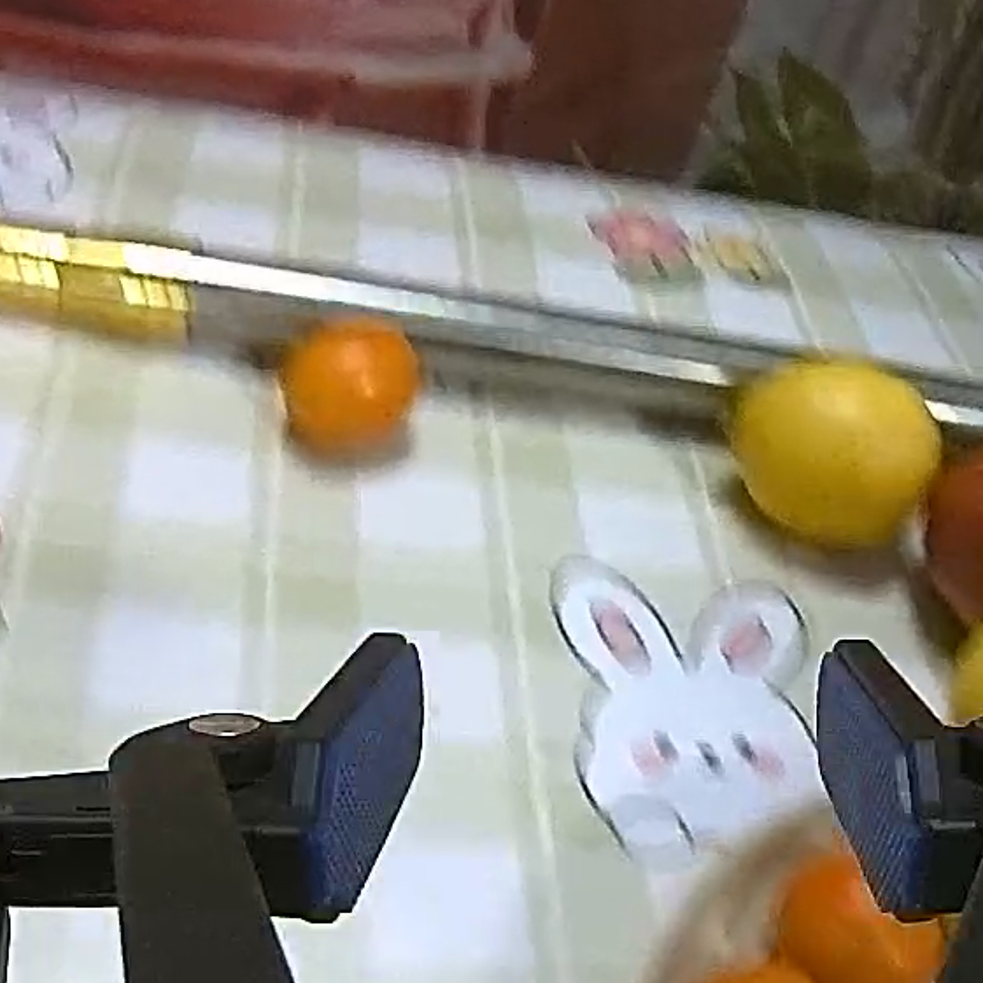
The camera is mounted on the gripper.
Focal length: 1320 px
- Find the true width of the yellow-green fruit @ (x=834, y=442).
A: 4.0 cm B: 6.1 cm
- B
- Tell me the distance from the camera to the long metal pole.
A: 20.7 cm B: 36.9 cm
- B
